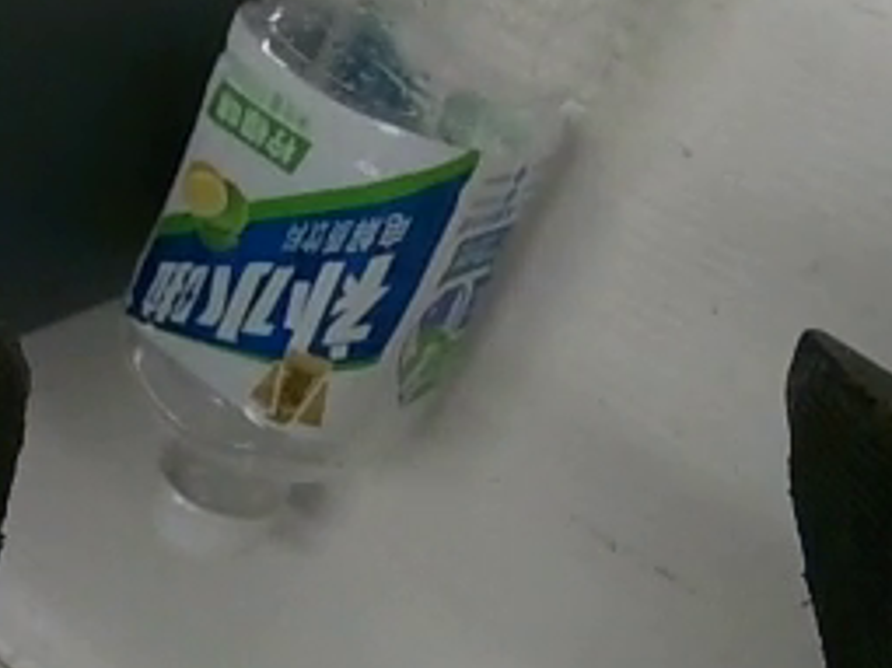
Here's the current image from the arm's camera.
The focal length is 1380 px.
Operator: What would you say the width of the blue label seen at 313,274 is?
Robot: 0.033 metres
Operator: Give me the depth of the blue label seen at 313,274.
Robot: 0.271 metres
